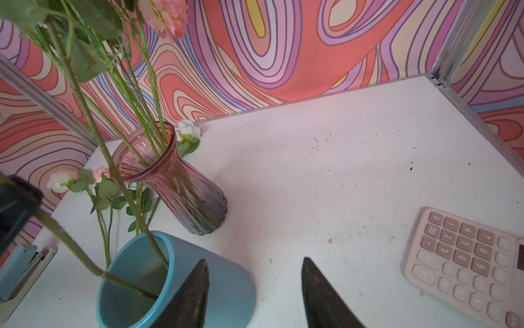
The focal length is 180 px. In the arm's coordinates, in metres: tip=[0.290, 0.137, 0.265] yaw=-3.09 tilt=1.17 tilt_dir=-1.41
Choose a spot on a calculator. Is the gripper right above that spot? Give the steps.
Calculator: at (464, 262)
Going straight down, the gripper lands at: (294, 309)
Error right in the picture ≈ 0.236 m
Error up in the picture ≈ 0.045 m
Picture right, in the arm's axes = (cos(yaw), sin(yaw)) = (cos(-3.09), sin(-3.09)) = (-0.999, -0.052)
Picture up, in the arm's axes = (-sin(yaw), cos(yaw)) = (0.052, -0.999)
Move = error right × picture right + error up × picture up = 0.236 × (-0.999, -0.052) + 0.045 × (0.052, -0.999) = (-0.233, -0.057) m
Goal = tip + move = (0.290, 0.137) + (-0.233, -0.057) = (0.057, 0.080) m
Distance to move = √((-0.233)² + (-0.057)²) = 0.240 m
Lined up (within 0.02 m)? 0.240 ≥ 0.02, so no
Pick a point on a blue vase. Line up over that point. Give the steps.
Blue vase: at (124, 309)
Going straight down, the gripper lands at: (294, 309)
Error right in the picture ≈ -0.136 m
Error up in the picture ≈ -0.012 m
Picture right, in the arm's axes = (cos(yaw), sin(yaw)) = (cos(-3.09), sin(-3.09)) = (-0.999, -0.052)
Picture up, in the arm's axes = (-sin(yaw), cos(yaw)) = (0.052, -0.999)
Move = error right × picture right + error up × picture up = -0.136 × (-0.999, -0.052) + (-0.012) × (0.052, -0.999) = (0.135, 0.019) m
Goal = tip + move = (0.290, 0.137) + (0.135, 0.019) = (0.425, 0.156) m
Distance to move = √(0.135² + 0.019²) = 0.136 m
Lined up before moving (within 0.02 m)? 0.136 ≥ 0.02, so no
